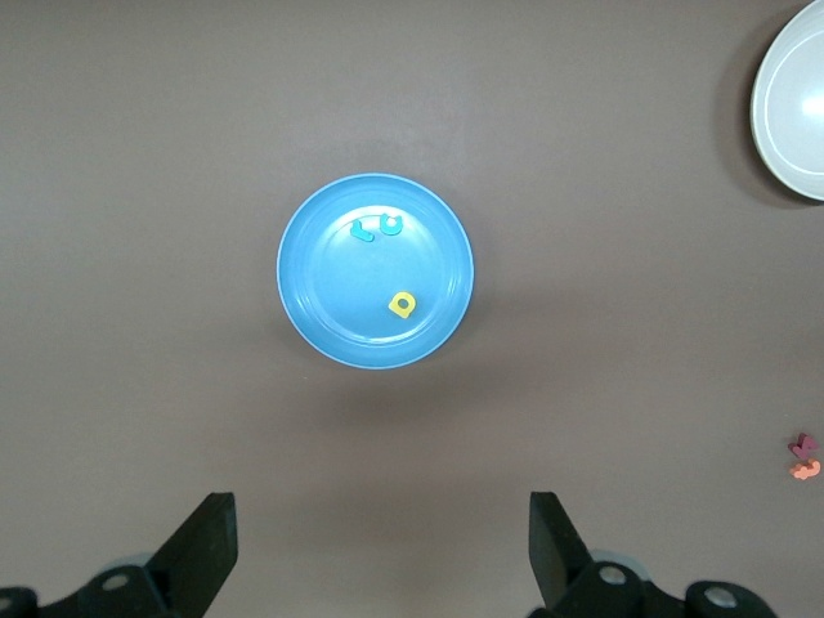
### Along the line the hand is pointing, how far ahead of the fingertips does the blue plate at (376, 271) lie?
It's 35.8 cm.

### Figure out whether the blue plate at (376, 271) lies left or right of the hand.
Left.

